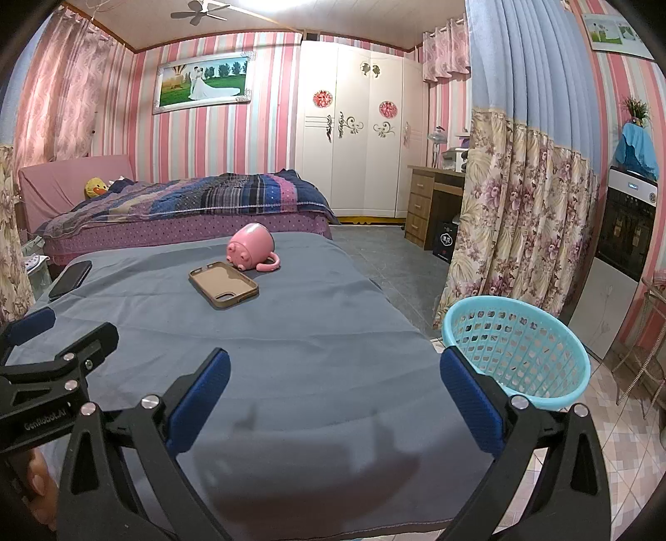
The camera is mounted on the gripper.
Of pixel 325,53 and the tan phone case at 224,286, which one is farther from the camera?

pixel 325,53

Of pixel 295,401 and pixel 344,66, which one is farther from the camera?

pixel 344,66

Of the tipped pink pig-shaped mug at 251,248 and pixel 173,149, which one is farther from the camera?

pixel 173,149

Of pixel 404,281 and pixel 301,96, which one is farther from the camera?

pixel 301,96

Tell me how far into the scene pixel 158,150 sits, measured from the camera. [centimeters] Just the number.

244

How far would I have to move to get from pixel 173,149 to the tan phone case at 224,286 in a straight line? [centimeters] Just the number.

323

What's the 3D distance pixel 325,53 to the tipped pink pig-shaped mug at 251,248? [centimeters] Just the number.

281

